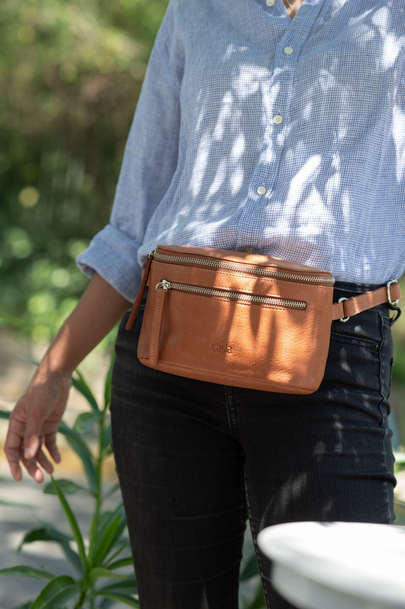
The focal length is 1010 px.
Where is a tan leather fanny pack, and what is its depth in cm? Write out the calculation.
Pixel: (243, 318)
Opposite edges: (133, 309), (393, 303)
Size in pixels = √((393 − 133)² + (309 − 303)²) = 260 px
Actual size ≈ 32.0 cm
Depth = focal length × actual size ÷ size in pixels = 1010 × 32.0 ÷ 260 = 124.3 cm
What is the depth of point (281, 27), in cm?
134.8
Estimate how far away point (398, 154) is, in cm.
131.0
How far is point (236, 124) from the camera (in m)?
1.351
